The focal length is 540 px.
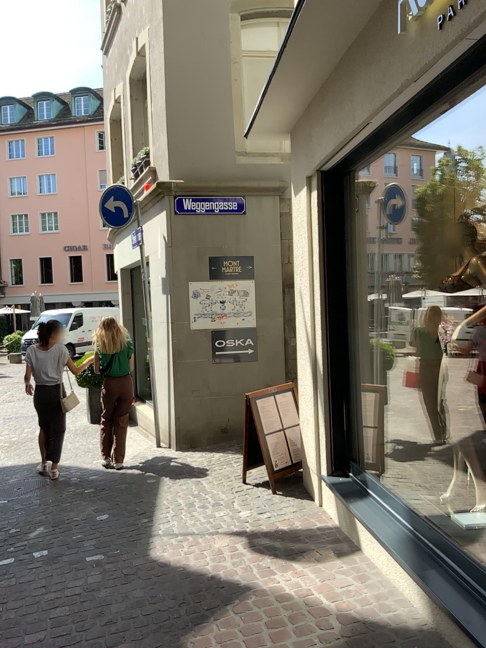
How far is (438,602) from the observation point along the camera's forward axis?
239 centimetres

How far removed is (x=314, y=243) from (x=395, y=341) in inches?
36.8

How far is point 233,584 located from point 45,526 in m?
1.86

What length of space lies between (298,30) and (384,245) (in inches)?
64.2

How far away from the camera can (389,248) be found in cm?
391

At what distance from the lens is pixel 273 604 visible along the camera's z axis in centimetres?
270

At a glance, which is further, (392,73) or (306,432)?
(306,432)

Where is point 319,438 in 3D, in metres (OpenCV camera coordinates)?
(0.57, 0.87, 4.08)

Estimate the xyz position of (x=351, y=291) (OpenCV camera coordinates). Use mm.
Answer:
(790, -227, 3961)

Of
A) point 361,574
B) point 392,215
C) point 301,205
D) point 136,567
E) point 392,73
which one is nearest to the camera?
point 392,73

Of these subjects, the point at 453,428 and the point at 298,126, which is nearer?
the point at 453,428

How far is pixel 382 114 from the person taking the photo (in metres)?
2.72

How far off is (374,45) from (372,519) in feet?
8.47

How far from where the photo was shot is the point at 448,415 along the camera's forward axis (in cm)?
332

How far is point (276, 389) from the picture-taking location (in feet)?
15.9

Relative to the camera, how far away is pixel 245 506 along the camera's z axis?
165 inches

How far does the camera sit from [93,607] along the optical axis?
9.34ft

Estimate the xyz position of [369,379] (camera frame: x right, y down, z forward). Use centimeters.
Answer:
(92, 42, 395)

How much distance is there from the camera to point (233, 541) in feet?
11.5

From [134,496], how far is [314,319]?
2193mm

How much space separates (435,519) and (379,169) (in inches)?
93.9

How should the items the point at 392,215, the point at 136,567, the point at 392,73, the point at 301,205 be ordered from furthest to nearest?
the point at 301,205, the point at 392,215, the point at 136,567, the point at 392,73
